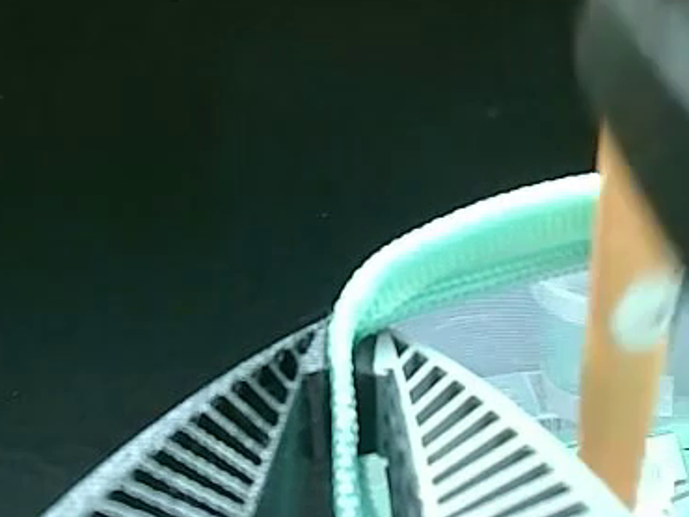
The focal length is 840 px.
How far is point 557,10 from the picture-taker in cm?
31.1

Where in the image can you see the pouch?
(645,467)

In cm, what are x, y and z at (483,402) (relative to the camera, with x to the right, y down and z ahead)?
(1.8, 1.9, 11.0)

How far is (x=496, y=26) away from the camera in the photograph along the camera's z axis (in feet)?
1.018

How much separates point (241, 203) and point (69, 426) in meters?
0.094

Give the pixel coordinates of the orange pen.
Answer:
[645, 242]

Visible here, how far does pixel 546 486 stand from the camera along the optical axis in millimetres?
94

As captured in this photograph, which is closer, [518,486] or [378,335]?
[518,486]

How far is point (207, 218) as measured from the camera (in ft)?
1.006

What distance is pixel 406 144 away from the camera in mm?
307

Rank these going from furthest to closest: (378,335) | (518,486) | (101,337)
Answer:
1. (101,337)
2. (378,335)
3. (518,486)

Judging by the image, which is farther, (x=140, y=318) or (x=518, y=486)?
(x=140, y=318)

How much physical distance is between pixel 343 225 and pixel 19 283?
0.114 meters

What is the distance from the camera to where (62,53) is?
316mm

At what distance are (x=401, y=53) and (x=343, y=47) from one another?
0.022 m

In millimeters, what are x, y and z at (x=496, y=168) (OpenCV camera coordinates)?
(56, -33, 306)

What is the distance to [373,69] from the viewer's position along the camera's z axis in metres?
0.311

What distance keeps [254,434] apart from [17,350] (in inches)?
8.51

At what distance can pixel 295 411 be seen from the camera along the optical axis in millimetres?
116
